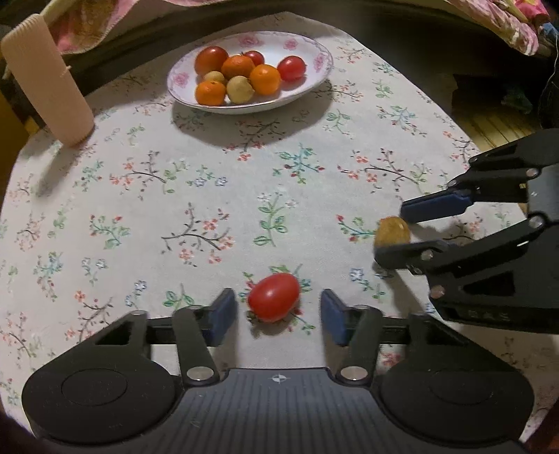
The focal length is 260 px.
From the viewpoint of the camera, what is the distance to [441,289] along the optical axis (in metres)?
0.098

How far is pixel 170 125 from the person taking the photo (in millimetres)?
239

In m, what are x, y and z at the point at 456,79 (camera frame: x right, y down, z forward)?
(0.583, -0.510, 0.592)

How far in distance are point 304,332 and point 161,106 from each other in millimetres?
279

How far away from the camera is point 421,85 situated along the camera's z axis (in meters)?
0.541

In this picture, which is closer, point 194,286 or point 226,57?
point 194,286

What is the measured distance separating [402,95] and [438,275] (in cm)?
23.7

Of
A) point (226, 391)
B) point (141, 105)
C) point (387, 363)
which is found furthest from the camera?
point (141, 105)

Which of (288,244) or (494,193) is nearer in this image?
(494,193)

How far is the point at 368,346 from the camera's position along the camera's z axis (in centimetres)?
7.2

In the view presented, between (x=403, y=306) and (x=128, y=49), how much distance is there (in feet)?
1.407

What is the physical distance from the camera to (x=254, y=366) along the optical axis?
14.5 centimetres

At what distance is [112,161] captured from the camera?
8.73 inches

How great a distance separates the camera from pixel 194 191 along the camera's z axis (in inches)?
7.92

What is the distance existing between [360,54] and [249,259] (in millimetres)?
316

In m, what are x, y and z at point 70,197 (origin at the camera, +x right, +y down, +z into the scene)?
(-0.215, -0.039, 0.204)

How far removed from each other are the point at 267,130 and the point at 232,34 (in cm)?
19.4

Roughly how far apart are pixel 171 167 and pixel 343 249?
0.161 metres

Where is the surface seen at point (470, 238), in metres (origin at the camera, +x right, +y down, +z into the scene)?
(0.158, 0.003, 0.173)

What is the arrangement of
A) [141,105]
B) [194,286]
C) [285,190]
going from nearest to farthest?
1. [194,286]
2. [285,190]
3. [141,105]

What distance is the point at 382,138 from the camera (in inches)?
8.56

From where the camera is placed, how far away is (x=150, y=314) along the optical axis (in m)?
0.159
